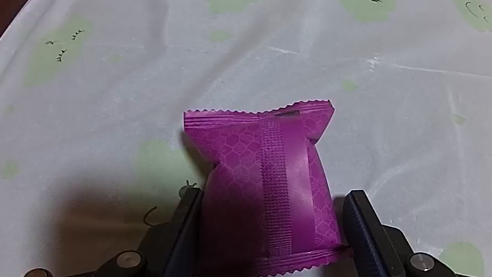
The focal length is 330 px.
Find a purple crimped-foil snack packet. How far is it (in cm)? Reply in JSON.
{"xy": [271, 165], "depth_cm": 10.3}
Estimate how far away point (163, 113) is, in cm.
15.1
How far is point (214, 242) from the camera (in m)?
0.10
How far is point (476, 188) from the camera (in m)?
0.13
